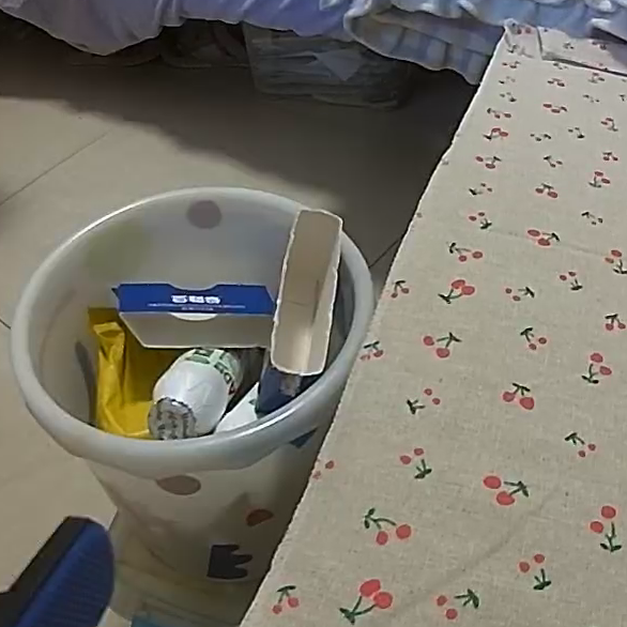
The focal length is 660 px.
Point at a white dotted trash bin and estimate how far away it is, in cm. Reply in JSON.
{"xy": [202, 509], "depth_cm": 31.0}
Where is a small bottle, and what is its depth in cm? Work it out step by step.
Location: (197, 388)
Edges: (154, 388), (231, 400)
Size in pixels = √((231 - 154)² + (400 - 388)²) = 78 px
Physical size ≈ 4.0 cm
Depth = focal length × physical size / size in pixels = 660 × 4.0 / 78 = 33.8 cm
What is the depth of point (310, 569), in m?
0.21
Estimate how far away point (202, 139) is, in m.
1.00
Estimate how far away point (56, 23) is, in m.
1.01
